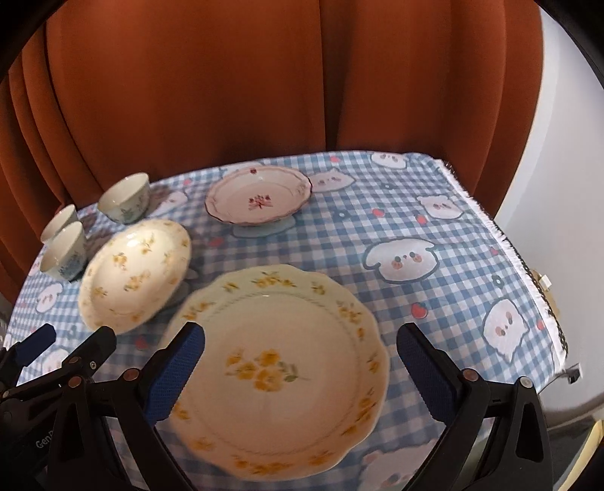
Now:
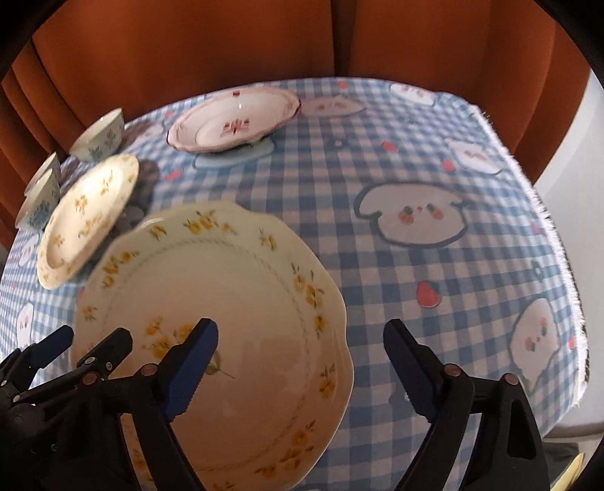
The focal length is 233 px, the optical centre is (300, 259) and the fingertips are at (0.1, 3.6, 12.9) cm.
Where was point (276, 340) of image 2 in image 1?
[333, 349]
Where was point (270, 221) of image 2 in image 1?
[319, 276]
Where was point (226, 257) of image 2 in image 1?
[288, 302]
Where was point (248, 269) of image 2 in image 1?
[306, 308]
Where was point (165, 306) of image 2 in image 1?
[245, 341]
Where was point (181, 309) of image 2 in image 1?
[258, 341]
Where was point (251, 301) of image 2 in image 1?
[312, 328]
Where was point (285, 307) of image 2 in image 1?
[335, 328]
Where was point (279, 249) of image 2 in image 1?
[327, 293]
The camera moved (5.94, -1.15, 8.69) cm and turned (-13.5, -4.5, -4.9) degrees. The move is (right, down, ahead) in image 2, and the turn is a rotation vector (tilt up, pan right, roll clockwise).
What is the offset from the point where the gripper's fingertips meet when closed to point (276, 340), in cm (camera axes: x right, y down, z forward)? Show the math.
Match in image 1: (333, 349)
Lens distortion: small
Without the rotation = (333, 349) rotated by (13.5, 4.5, 4.9) degrees = (344, 294)
Parallax in x = 344 - 276 = 68 px
Pixels from centre = 344 - 300 = 44 px
Depth = (focal length × move right - pixels from centre × move ahead) / parallax = (233 × 5.94 - 44 × 8.69) / 68 = (1384.02 - 382.36) / 68 = 1001.66 / 68 = 14.7 cm
Right of the camera ≈ -1.5 cm
Down from the camera ≈ 5.3 cm
Offset = (right, down, depth) - fingertips = (-1.5, 5.3, 14.7) - (0.1, 3.6, 12.9) = (-1.6, 1.7, 1.8) cm
Is that point where the fingertips would close? no
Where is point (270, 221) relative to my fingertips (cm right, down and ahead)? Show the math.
Match in image 1: (319, 276)
Lens distortion: small
Without the rotation = (319, 276) rotated by (13.5, 4.5, 4.9) degrees = (339, 223)
Parallax in x = 339 - 270 = 69 px
Pixels from centre = 339 - 300 = 39 px
Depth = (focal length × move right - pixels from centre × move ahead) / parallax = (233 × 5.94 - 39 × 8.69) / 69 = (1384.02 - 338.91) / 69 = 1045.11 / 69 = 15.1 cm
Right of the camera = (x - centre x) × depth / focal length = (270 - 300) × 15.1 / 233 = -1.9 cm
Down from the camera = (y - centre y) × depth / focal length = (221 - 259) × 15.1 / 233 = -2.5 cm
Offset = (right, down, depth) - fingertips = (-1.9, -2.5, 15.1) - (0.1, 3.6, 12.9) = (-2.0, -6.1, 2.2) cm
Is that point where the fingertips would close? no
